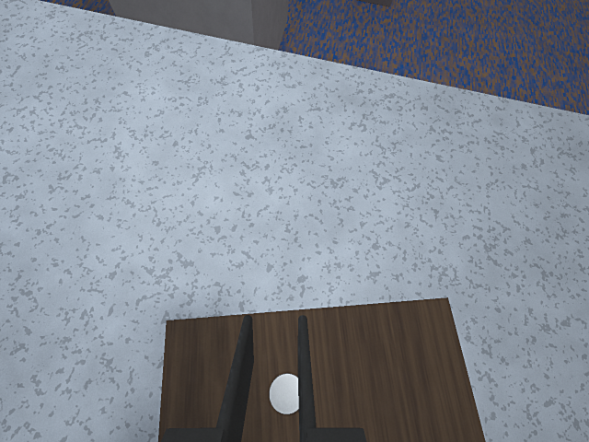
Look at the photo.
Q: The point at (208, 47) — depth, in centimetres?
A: 33.4 centimetres
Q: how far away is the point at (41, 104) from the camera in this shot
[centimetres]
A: 29.1 centimetres
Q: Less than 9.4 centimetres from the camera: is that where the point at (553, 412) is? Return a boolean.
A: false
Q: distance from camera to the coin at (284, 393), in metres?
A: 0.213 metres
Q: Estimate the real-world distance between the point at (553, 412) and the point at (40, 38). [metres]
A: 0.587 metres
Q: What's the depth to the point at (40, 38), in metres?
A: 0.322 metres
